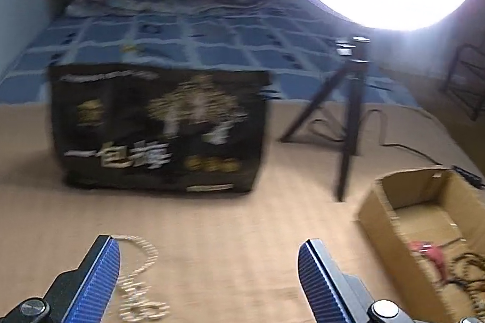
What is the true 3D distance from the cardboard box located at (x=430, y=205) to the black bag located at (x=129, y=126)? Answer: roughly 0.415 m
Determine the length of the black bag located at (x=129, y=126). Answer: roughly 0.230 m
